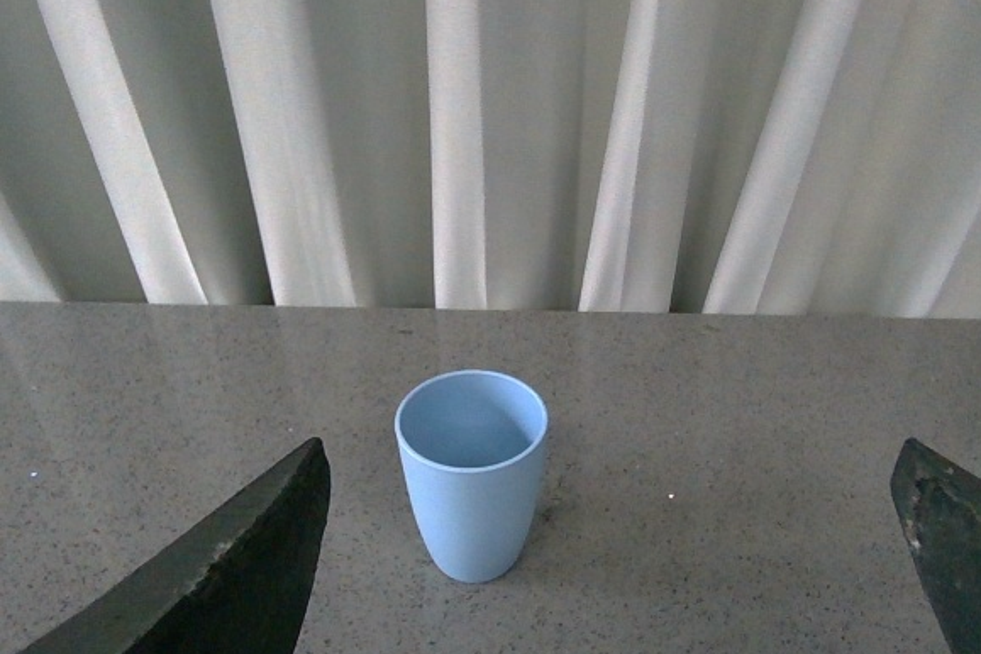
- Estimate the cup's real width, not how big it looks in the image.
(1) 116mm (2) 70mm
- (2)
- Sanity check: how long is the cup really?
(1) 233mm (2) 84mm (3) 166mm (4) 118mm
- (4)
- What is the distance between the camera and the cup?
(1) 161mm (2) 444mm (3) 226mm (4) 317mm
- (4)
